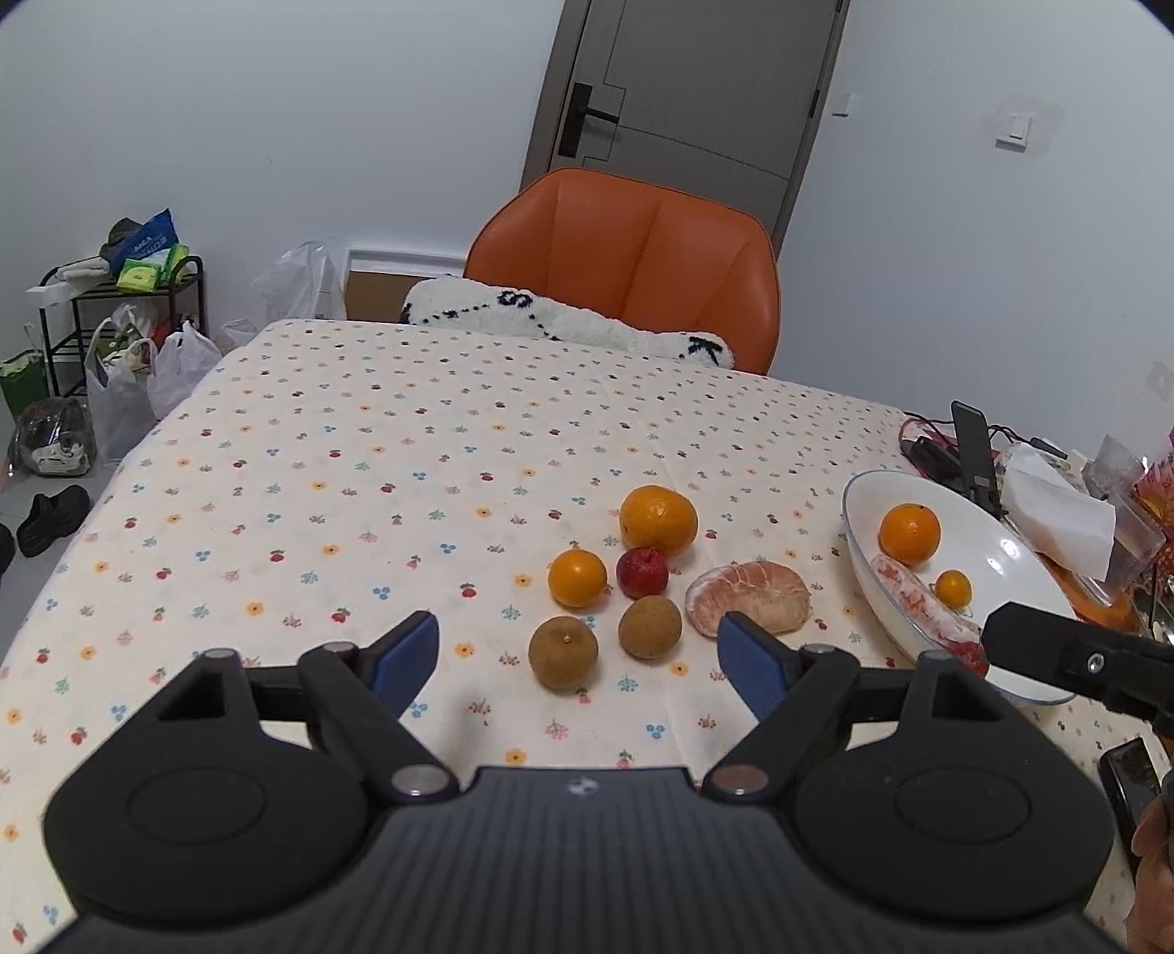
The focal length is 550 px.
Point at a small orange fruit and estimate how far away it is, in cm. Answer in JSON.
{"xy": [910, 531], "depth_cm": 29.4}
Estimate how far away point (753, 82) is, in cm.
129.0
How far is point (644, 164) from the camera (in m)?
1.43
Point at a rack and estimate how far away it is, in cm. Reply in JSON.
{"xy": [177, 282], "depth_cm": 119.0}
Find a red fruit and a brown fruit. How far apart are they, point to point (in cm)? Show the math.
Red fruit: at (642, 571), depth ≈ 23.9 cm
Brown fruit: at (650, 627), depth ≈ 21.2 cm
Gap across the image ≈ 1.9 cm
Depth gap = 23.9 - 21.2 = 2.7 cm
Distance = √(gap across the image² + depth gap²) = √(1.9² + 2.7²) = 3.3 cm
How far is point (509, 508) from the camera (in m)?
0.28
